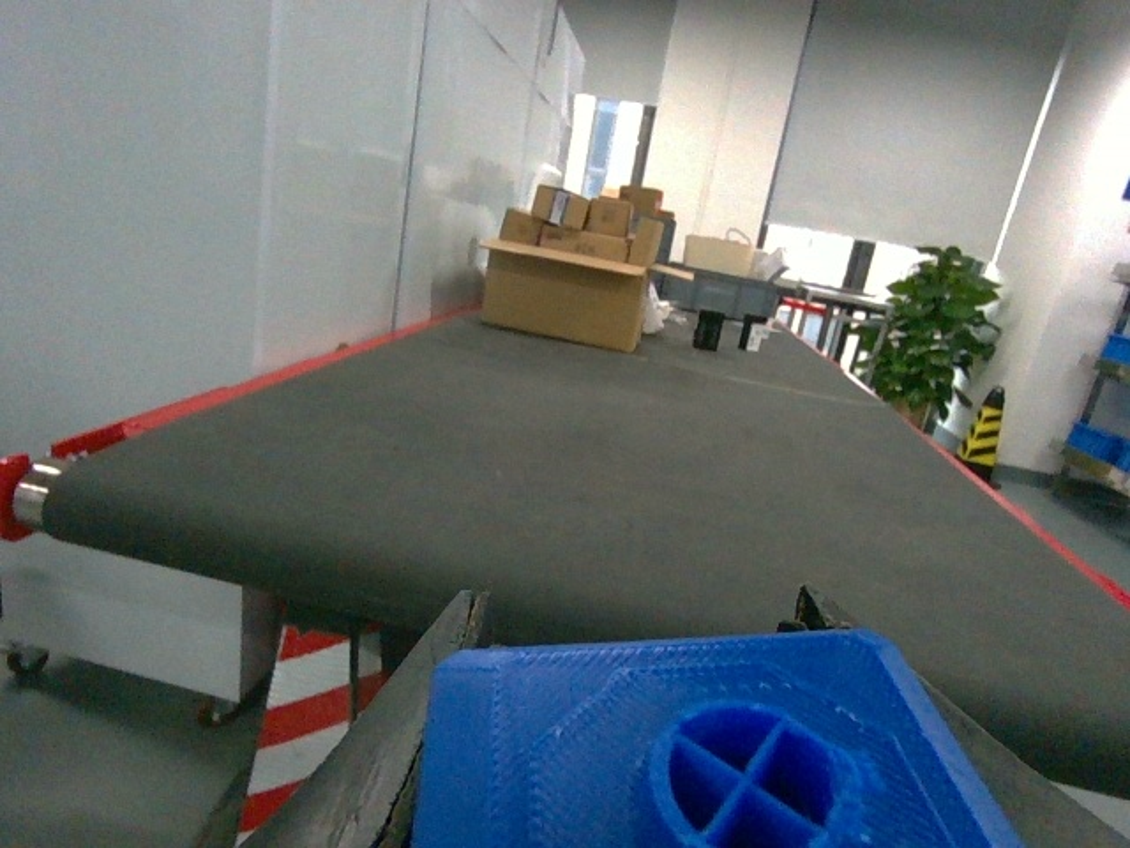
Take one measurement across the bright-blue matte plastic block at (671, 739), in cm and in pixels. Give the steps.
Actual size ≈ 4.8 cm
Edge pixels: (424, 739), (952, 739)
Size in pixels = 952 - 424 = 528 px
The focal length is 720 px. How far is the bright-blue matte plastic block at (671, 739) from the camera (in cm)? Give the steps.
Distance = focal length · actual size / size in pixels = 720 · 4.8 / 528 = 6.5 cm
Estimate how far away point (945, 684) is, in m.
0.665
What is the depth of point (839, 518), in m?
1.025
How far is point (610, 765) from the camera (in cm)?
6.3
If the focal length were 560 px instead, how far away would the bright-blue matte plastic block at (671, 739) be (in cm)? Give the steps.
Distance = focal length · actual size / size in pixels = 560 · 4.8 / 528 = 5.1 cm
